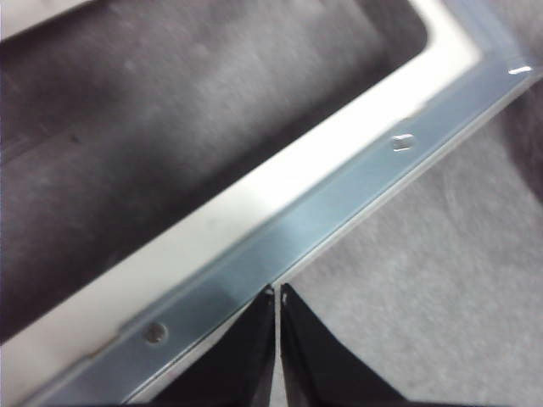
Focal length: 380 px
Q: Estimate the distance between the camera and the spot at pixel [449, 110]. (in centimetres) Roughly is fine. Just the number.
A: 17
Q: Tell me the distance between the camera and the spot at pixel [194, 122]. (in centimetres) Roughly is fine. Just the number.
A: 19
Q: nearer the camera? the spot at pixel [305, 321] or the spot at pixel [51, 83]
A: spot at pixel [305, 321]
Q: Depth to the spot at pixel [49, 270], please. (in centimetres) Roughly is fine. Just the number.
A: 17
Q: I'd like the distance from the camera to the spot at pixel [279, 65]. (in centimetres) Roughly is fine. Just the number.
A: 21
